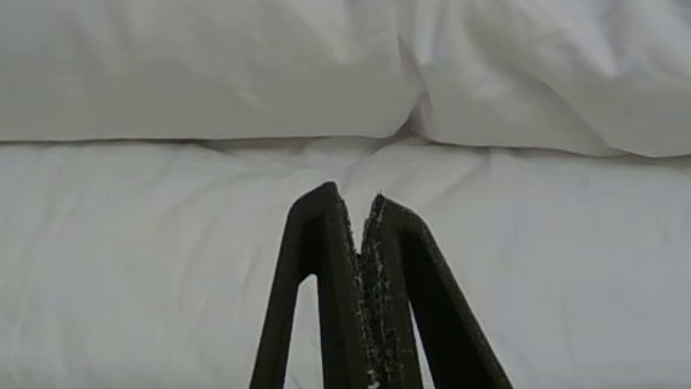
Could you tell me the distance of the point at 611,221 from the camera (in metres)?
0.407

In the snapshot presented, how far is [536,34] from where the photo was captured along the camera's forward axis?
1.247 feet

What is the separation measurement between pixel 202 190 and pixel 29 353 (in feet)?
0.405

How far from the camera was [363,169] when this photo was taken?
43.6 cm

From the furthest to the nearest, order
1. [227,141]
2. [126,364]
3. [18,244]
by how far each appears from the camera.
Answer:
1. [227,141]
2. [18,244]
3. [126,364]

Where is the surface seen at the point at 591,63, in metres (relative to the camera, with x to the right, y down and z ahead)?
(0.115, -0.061, 0.379)

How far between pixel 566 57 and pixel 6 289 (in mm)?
294

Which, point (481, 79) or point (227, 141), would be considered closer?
point (481, 79)

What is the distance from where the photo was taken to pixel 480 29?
1.259 ft

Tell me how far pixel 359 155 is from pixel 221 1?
119 mm

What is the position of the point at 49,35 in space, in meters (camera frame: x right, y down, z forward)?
(-0.151, -0.081, 0.394)

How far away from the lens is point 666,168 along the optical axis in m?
0.439

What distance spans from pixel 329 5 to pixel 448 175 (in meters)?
0.112

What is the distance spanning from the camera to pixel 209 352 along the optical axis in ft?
1.161

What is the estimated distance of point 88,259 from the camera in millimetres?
382

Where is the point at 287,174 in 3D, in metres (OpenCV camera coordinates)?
(-0.033, -0.010, 0.434)

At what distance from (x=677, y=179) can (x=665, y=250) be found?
0.179ft

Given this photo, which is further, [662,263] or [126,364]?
[662,263]

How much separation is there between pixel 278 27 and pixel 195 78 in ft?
0.170

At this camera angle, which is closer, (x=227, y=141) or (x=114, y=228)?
(x=114, y=228)

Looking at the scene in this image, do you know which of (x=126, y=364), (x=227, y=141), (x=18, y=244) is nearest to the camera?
(x=126, y=364)

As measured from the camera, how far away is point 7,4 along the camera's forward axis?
0.388 meters

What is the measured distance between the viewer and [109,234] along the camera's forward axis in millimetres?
393
